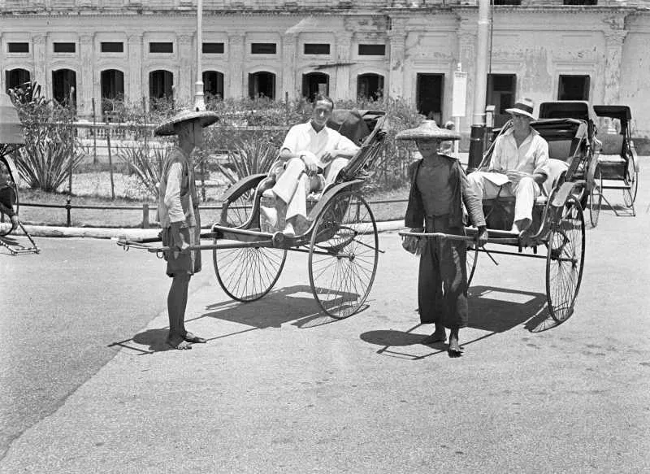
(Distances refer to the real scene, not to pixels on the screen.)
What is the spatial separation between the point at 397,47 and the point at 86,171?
1988cm

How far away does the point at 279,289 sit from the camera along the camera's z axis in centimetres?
915

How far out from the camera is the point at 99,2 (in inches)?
1555

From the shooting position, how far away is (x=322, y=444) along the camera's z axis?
4969mm

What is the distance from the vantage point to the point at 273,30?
124 ft

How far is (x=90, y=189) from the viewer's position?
16.7 m

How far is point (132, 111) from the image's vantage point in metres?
19.5

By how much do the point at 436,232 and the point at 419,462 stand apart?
8.55 feet

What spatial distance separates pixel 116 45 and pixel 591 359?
36.1 metres

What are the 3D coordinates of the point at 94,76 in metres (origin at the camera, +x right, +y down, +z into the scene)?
(-10.55, -7.33, 39.72)

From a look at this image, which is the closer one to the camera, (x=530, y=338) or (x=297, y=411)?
(x=297, y=411)

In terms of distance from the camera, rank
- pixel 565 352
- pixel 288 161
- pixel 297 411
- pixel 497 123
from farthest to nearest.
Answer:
pixel 497 123
pixel 288 161
pixel 565 352
pixel 297 411

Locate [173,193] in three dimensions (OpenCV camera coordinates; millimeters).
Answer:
(-1182, -336, 6766)

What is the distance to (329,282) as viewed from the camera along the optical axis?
951cm

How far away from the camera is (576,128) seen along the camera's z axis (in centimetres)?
1016

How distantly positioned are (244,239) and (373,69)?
29.8 meters

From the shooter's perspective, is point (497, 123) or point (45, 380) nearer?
point (45, 380)

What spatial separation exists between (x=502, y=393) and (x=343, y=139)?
3734 mm

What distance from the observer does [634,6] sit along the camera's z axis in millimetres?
33188

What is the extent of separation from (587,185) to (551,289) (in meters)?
2.59

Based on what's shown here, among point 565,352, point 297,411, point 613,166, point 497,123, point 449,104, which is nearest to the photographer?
point 297,411

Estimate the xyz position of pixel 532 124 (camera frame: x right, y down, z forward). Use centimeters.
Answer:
(240, -130, 1002)

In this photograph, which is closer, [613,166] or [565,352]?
[565,352]
